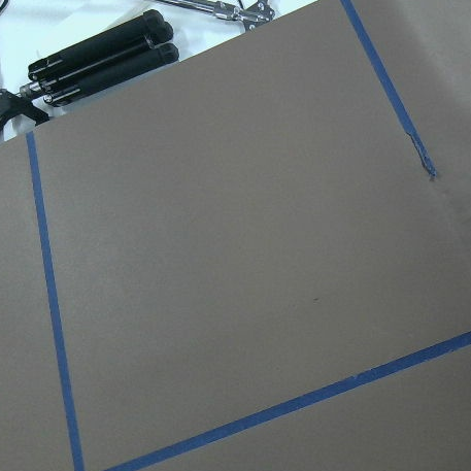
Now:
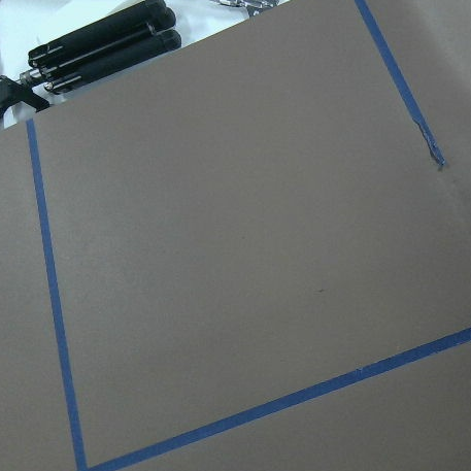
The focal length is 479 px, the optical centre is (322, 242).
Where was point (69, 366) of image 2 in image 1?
[68, 375]
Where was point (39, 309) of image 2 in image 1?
[39, 319]
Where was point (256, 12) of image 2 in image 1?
[252, 26]
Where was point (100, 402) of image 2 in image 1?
[99, 410]
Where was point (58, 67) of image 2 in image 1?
[57, 80]
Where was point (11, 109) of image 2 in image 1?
[11, 122]
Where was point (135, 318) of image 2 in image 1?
[133, 328]
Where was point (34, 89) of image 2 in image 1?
[34, 101]
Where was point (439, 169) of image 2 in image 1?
[431, 179]
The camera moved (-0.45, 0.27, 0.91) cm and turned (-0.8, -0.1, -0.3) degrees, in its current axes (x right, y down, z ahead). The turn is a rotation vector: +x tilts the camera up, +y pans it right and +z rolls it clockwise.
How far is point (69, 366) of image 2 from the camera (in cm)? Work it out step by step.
Match in image 1: (68, 375)
Lens distortion: small
With the camera's turn undone = (68, 375) rotated by (0.8, 0.1, 0.3) degrees = (69, 366)
Parallax in x = 69 - 69 = 0 px, too small to triangulate
Depth ≈ 46.5 cm
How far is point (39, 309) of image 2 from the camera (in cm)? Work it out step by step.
Match in image 1: (39, 319)
Lens distortion: small
With the camera's turn undone = (39, 319) rotated by (0.8, 0.1, 0.3) degrees = (40, 311)
Parallax in y = 311 - 309 = 2 px, too small to triangulate
Depth ≈ 48.9 cm
